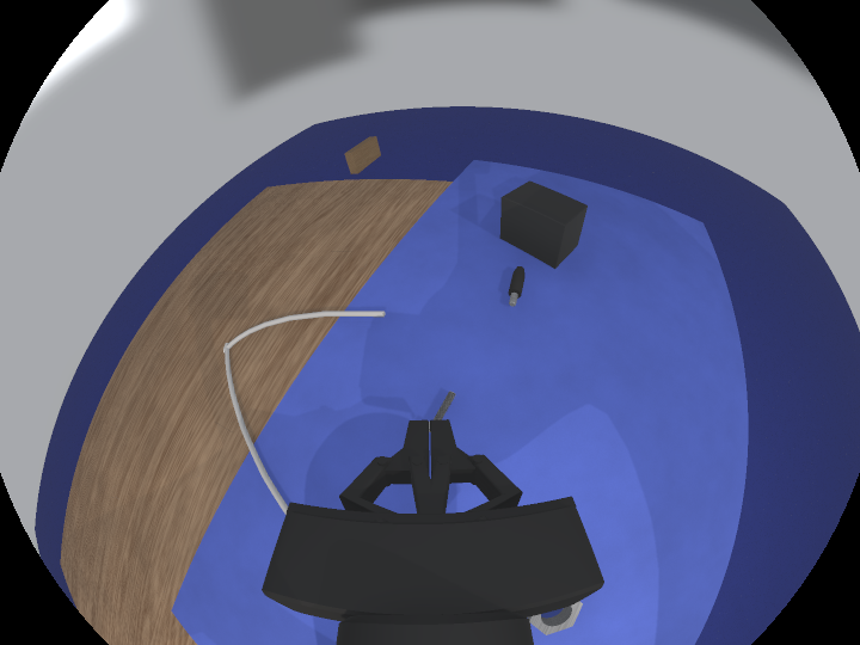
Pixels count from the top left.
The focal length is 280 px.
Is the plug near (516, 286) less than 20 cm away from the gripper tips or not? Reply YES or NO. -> YES.
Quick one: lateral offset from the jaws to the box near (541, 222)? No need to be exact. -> It's 9 cm to the right.
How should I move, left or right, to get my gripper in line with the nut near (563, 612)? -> I'm going with right.
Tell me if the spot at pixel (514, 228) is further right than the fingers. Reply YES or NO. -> YES.
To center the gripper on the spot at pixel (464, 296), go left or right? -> My answer: right.
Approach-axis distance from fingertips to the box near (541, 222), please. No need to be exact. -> 11 cm ahead.
